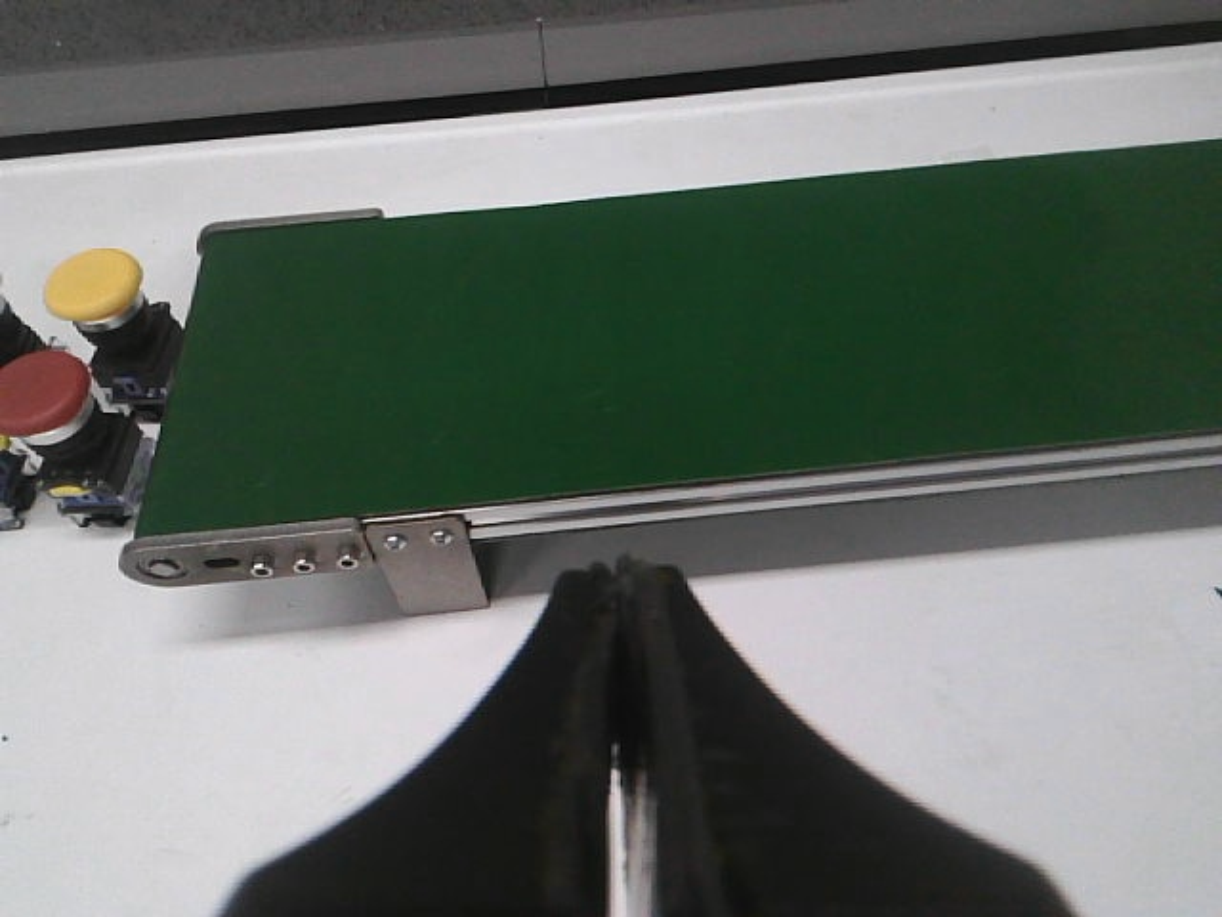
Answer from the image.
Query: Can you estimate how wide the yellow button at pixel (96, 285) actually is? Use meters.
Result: 0.036 metres
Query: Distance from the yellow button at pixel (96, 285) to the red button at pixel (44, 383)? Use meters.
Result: 0.050 metres
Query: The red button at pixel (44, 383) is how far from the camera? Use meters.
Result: 0.346 metres
